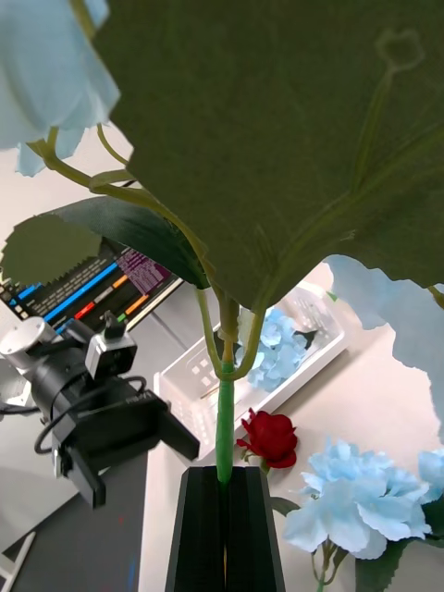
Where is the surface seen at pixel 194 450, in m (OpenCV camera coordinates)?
(-0.023, 0.154, 0.364)

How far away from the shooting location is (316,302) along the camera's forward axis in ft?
2.109

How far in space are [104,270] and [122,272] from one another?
9.6 cm

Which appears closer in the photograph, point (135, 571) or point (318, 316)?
point (318, 316)

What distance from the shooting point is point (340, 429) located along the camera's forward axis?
0.500 metres

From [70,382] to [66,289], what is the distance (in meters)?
1.536

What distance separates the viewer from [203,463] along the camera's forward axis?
591mm

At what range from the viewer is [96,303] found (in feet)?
6.101

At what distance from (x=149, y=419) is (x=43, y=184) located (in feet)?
6.616

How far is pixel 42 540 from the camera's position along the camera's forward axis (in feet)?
8.397

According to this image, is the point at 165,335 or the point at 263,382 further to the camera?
the point at 165,335

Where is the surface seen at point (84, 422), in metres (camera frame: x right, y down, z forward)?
(-0.126, 0.119, 0.343)

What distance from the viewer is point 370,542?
0.869 feet

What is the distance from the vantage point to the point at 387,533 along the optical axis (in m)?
0.251

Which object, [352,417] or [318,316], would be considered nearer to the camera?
[352,417]

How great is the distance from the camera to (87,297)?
1.845 meters

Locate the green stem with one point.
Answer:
[225, 420]

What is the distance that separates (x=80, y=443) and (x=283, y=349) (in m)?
0.409
